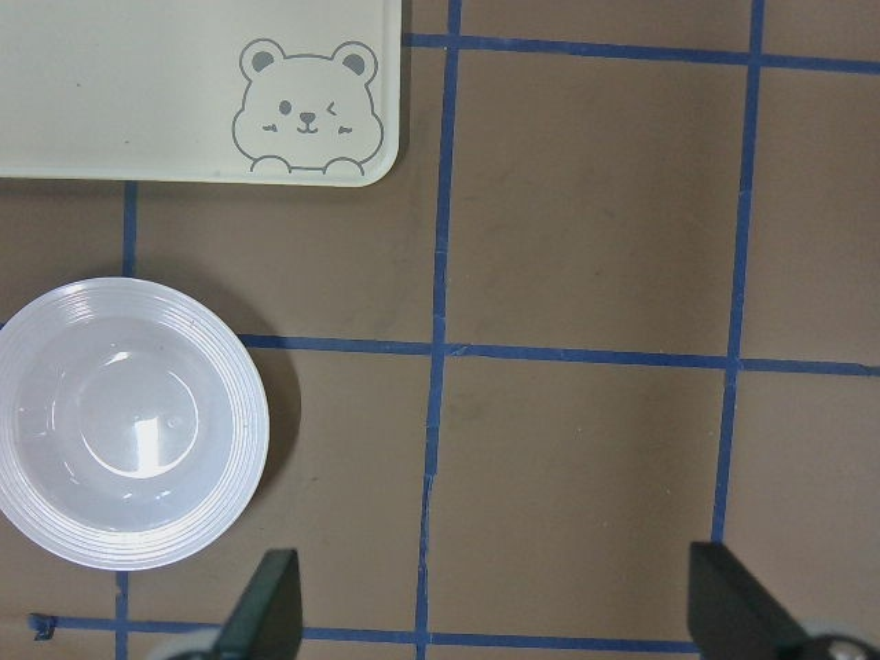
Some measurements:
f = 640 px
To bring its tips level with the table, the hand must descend 35.4 centimeters.
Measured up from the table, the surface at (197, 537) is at 2.6 centimeters.
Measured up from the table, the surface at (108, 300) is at 2.9 centimeters.
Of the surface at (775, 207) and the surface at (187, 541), the surface at (187, 541) is higher.
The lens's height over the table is 50.9 centimeters.
